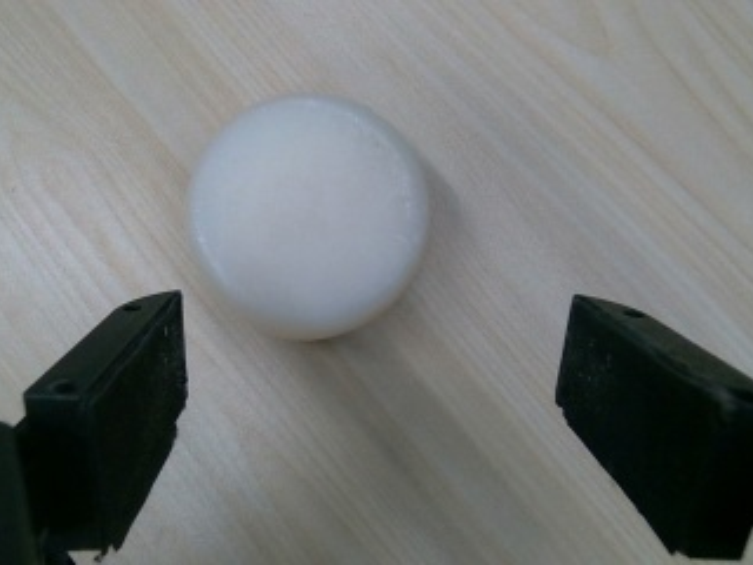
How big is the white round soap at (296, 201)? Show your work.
Actual span ≈ 6.2 cm
Edges: (225, 130), (395, 299)
Span in pixels = √((395 − 225)² + (299 − 130)²) = 240 px
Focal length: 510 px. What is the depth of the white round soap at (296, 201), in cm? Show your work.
Depth = focal length × actual span ÷ span in pixels = 510 × 6.2 ÷ 240 = 13.2 cm
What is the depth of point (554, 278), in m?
0.162
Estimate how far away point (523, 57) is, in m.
0.167
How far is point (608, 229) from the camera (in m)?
0.163
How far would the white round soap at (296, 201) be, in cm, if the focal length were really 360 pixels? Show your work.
Depth = focal length × actual span ÷ span in pixels = 360 × 6.2 ÷ 240 = 9.3 cm
